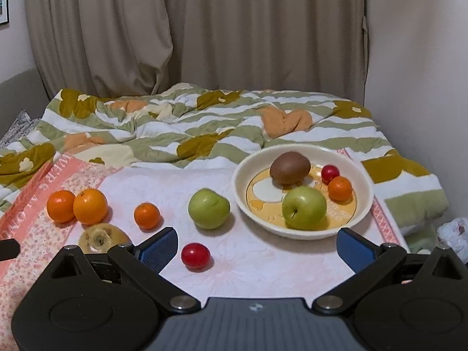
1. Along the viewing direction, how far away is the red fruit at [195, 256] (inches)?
around 10.2 in
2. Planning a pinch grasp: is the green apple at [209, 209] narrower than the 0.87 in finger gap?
no
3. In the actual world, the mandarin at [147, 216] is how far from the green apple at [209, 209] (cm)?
around 8.9 cm
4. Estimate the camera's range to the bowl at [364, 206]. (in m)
around 0.310 m
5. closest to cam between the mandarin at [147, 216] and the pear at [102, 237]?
the pear
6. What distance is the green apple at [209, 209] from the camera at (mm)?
around 297 mm
